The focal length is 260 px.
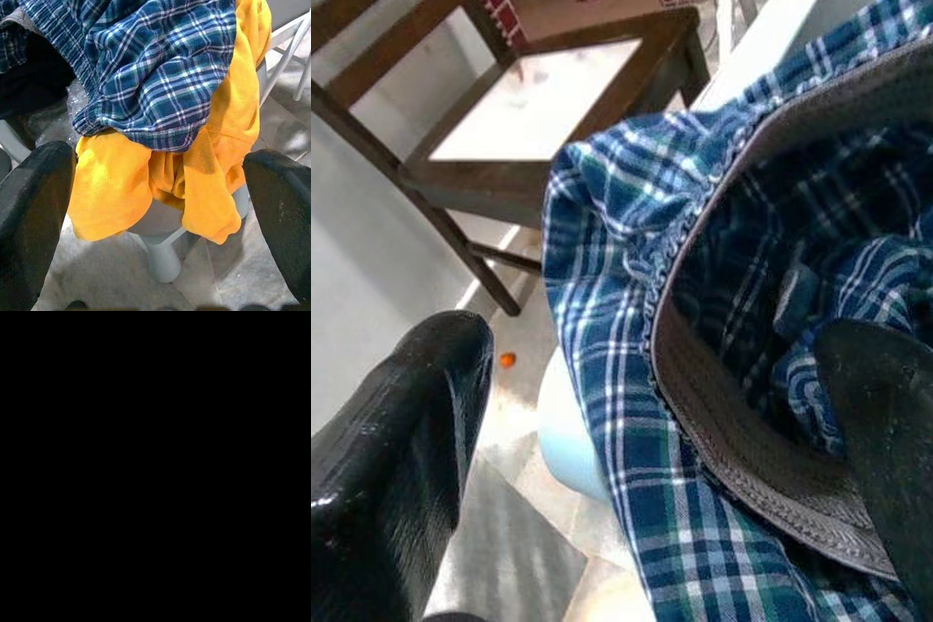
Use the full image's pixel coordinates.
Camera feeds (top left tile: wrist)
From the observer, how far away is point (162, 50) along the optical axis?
173 mm

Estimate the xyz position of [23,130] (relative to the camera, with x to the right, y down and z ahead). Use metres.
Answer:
(-0.152, -0.029, 0.303)

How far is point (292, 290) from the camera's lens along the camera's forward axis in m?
0.08

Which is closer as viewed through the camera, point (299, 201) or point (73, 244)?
point (299, 201)

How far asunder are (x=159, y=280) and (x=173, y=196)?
533 millimetres

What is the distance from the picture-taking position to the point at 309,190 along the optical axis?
68 millimetres

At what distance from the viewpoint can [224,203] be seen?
223 mm

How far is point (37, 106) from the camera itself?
1.001 ft

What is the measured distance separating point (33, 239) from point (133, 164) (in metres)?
0.13

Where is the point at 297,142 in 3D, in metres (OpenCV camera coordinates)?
(0.505, -0.047, 0.937)

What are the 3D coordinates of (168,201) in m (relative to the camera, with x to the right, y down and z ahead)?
(0.012, 0.043, 0.249)

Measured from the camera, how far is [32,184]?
0.07m

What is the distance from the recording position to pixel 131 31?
166 millimetres

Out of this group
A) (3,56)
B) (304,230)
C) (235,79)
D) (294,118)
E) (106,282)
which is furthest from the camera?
(294,118)

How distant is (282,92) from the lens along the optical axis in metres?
1.07

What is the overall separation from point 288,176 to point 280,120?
3.375 feet

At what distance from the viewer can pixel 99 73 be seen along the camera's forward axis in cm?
19.7

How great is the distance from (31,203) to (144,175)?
0.15m

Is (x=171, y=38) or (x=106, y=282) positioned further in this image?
(x=106, y=282)

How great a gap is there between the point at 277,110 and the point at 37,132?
95.5 centimetres

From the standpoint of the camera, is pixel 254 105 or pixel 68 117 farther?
pixel 68 117

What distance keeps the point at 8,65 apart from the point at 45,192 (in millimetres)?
274

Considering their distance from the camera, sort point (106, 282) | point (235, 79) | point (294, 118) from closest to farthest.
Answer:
point (235, 79), point (106, 282), point (294, 118)
